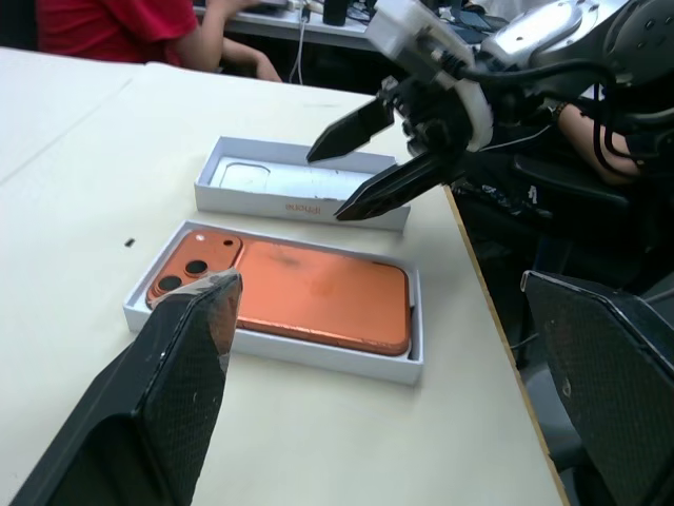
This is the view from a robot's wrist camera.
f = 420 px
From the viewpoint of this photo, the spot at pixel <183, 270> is 0.269 m away.
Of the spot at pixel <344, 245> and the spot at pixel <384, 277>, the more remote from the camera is the spot at pixel <344, 245>.
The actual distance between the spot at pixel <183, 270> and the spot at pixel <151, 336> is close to 0.213 m.
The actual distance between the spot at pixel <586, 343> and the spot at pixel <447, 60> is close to 0.210 m.
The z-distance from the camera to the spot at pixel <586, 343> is 0.077 m.
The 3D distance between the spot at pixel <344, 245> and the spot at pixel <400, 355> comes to 0.120 m.
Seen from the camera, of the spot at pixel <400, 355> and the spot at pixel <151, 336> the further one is the spot at pixel <400, 355>.
